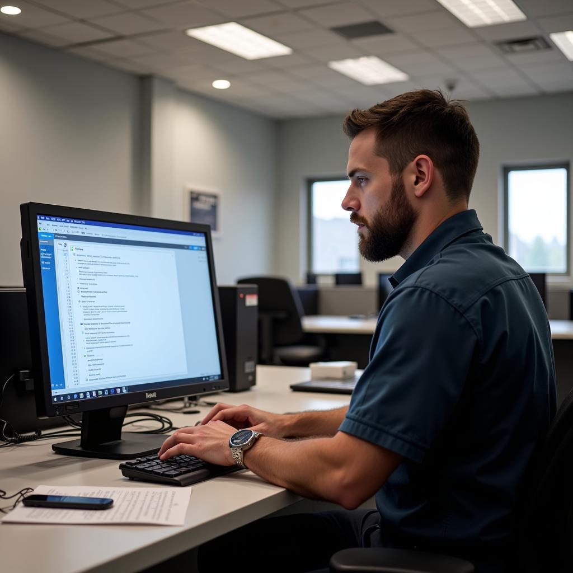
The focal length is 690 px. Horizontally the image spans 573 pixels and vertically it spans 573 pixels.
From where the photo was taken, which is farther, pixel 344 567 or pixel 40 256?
pixel 40 256

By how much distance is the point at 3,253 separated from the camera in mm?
4973

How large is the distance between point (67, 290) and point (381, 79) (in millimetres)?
5733

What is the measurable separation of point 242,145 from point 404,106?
6.69 metres

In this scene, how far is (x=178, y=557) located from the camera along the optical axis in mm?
1518

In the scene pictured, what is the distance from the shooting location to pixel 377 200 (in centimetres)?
119

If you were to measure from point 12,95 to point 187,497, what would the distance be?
4784mm

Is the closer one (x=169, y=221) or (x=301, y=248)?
(x=169, y=221)

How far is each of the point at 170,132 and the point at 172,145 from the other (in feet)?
0.37

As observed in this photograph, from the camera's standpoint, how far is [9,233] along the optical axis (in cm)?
500

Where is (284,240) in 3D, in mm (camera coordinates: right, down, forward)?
(-24, -552, 8359)

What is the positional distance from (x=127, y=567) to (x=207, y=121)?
6673 mm

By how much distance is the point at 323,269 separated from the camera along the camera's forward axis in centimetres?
833

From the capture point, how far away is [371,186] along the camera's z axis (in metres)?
1.20

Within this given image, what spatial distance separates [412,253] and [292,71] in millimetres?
5326

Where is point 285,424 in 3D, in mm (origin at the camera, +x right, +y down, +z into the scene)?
(-2, 269, 1340)

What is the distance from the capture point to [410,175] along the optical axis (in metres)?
1.16

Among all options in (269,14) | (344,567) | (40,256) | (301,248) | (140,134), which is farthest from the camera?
(301,248)

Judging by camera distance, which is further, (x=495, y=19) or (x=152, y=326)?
(x=495, y=19)

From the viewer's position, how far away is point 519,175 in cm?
729

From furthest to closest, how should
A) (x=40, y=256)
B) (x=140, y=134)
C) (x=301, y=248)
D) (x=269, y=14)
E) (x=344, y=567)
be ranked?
(x=301, y=248), (x=140, y=134), (x=269, y=14), (x=40, y=256), (x=344, y=567)

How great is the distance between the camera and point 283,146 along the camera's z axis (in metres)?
8.38

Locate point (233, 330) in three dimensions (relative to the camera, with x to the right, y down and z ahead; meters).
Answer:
(-0.15, 0.13, 1.98)
